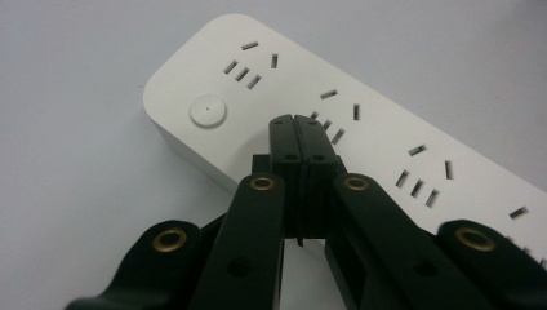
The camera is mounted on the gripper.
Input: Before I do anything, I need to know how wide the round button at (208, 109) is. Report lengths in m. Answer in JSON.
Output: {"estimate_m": 0.014}
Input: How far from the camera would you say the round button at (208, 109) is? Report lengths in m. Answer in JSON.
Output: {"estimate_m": 0.113}
